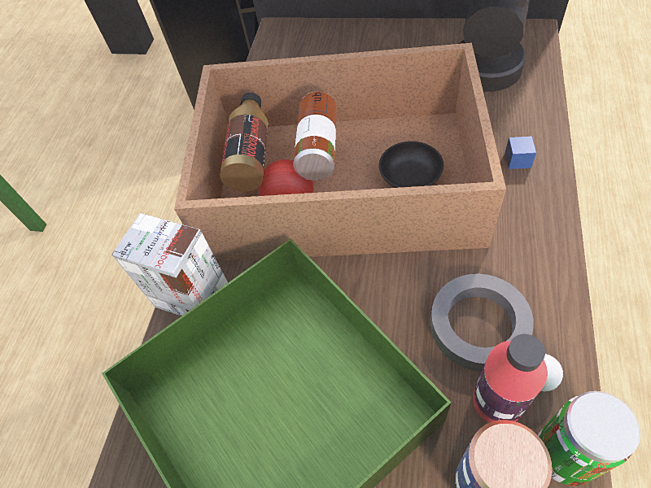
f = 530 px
> Need depth of the can near 316,137 from the camera. Use inches. Round it.
26 in
> Tell me the distance from the viewpoint to pixel 32,330. Use inches. Round it.
62 in
> Compare the depth of the bowl near 411,164 and pixel 441,328. Which is farther?
The bowl near 411,164
> How much further from the camera does the bottle near 245,145 appear to be than pixel 160,236? Use inches. Round it.
4 in
